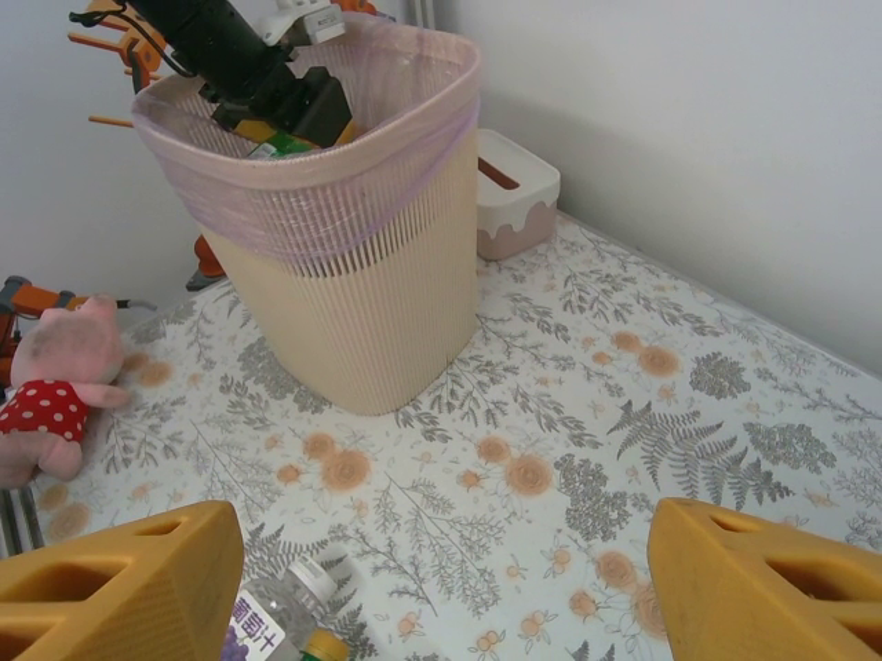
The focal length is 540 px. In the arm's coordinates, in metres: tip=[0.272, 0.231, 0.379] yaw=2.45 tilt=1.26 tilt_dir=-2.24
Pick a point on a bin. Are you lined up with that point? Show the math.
Bin: pixel (345, 276)
Spot straight below the gripper: below the picture
Offset right in the picture: about -0.089 m
Offset up in the picture: about 0.286 m
Picture right, in the arm's axes = (cos(yaw), sin(yaw)) = (cos(2.45), sin(2.45)) = (-0.770, 0.638)
Picture up, in the arm's axes = (-sin(yaw), cos(yaw)) = (-0.638, -0.770)
Move = offset right * picture right + offset up * picture up = -0.089 * (-0.770, 0.638) + 0.286 * (-0.638, -0.770) = (-0.114, -0.277) m
New position = tip + move = (0.272, 0.231) + (-0.114, -0.277) = (0.158, -0.046) m
Length of the move = sqrt((-0.114)^2 + (-0.277)^2) = 0.300 m
Lined up (within 0.02 m)? 0.300 >= 0.02, so no
